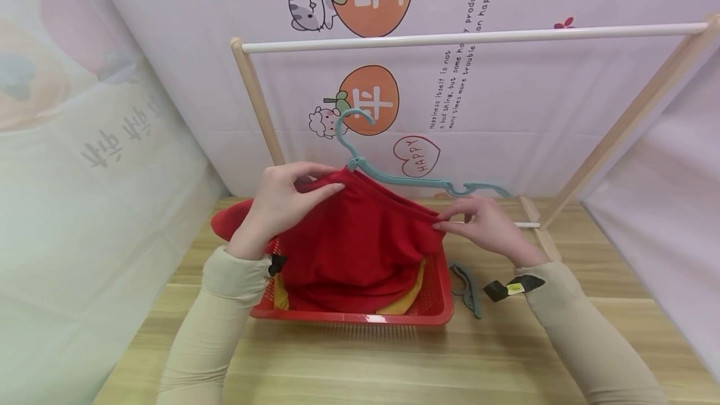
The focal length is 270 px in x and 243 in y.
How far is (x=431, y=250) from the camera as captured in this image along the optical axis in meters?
0.461

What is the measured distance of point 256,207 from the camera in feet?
1.073

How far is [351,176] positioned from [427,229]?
0.566ft

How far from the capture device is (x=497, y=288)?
1.262 feet

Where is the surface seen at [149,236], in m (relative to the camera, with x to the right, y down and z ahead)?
(-0.417, 0.080, 0.550)

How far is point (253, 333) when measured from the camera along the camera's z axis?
514 mm

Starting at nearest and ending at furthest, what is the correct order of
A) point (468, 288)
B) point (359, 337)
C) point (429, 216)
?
point (429, 216) < point (359, 337) < point (468, 288)

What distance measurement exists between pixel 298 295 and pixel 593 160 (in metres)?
0.615

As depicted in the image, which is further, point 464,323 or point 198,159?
point 198,159

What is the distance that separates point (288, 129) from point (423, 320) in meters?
0.513

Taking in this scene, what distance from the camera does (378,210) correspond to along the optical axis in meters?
0.399

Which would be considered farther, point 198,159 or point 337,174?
point 198,159

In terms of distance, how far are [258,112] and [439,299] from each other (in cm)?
46.4

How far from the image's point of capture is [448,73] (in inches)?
19.57

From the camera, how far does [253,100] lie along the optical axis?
429 mm

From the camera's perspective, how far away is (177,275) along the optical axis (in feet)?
2.019

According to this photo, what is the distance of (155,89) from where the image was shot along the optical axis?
0.553 m

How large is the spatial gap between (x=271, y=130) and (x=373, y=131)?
0.228m

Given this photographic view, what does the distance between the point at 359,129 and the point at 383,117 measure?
0.203 feet

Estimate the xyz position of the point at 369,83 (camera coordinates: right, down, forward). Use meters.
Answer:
(0.033, -0.256, 0.519)

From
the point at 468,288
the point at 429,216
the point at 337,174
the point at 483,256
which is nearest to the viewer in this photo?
the point at 337,174

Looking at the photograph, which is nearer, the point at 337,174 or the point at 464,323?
the point at 337,174

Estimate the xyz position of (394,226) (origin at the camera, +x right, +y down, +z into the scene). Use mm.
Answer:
(66, 43, 421)
